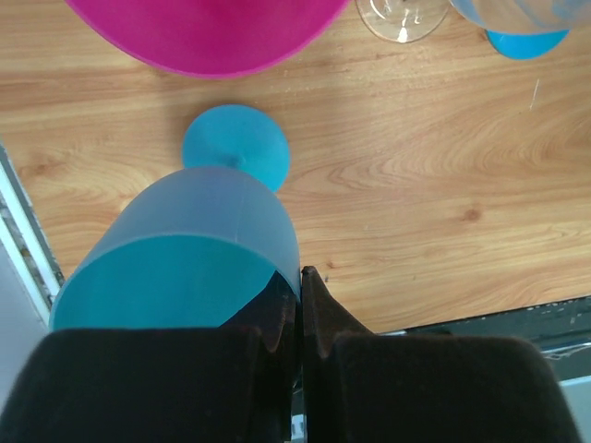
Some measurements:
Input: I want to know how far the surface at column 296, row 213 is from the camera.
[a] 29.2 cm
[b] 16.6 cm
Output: [a] 29.2 cm
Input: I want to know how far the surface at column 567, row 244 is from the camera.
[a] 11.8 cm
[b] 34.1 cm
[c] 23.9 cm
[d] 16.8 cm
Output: [b] 34.1 cm
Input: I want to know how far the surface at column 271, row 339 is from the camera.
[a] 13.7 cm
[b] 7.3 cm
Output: [b] 7.3 cm
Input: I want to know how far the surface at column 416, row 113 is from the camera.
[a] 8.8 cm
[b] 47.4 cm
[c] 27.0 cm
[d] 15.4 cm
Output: [c] 27.0 cm
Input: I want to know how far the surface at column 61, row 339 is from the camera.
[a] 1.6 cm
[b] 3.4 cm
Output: [b] 3.4 cm
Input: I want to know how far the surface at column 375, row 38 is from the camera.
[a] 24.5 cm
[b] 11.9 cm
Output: [a] 24.5 cm
